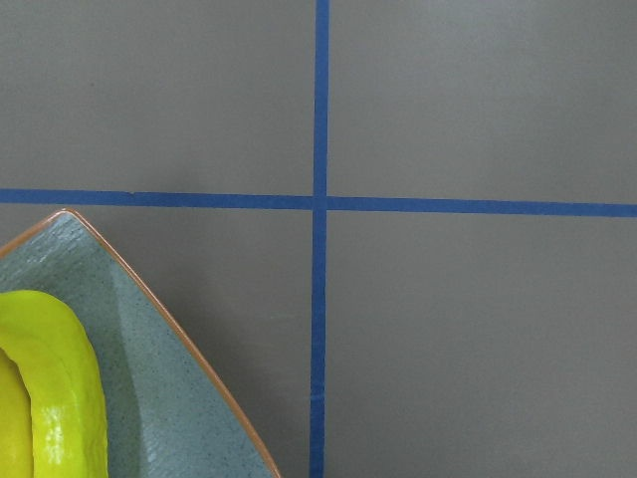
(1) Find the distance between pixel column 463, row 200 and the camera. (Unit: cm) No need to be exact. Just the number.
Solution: 35
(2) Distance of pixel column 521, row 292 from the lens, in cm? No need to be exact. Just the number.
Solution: 35
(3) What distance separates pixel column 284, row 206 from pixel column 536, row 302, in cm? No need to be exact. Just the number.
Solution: 20
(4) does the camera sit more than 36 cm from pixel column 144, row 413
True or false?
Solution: false
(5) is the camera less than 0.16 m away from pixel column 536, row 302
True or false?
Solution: false
